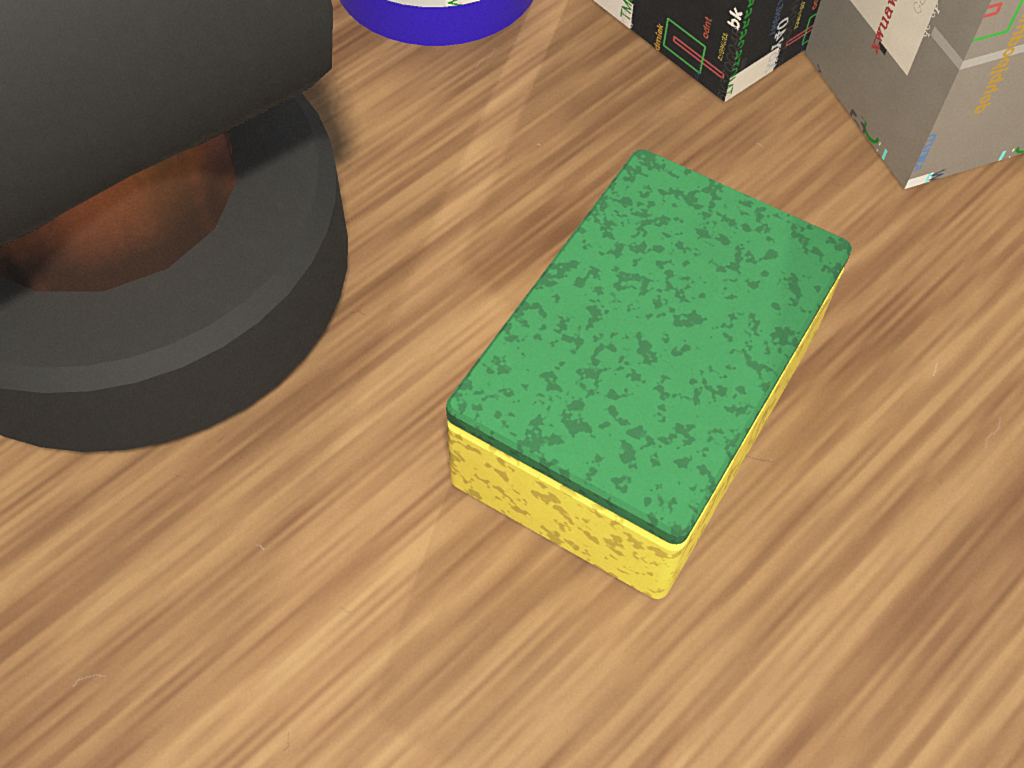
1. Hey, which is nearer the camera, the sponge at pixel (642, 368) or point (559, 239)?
The sponge at pixel (642, 368)
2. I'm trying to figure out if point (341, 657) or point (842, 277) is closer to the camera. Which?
Point (341, 657)
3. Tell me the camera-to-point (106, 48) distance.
7.9 inches
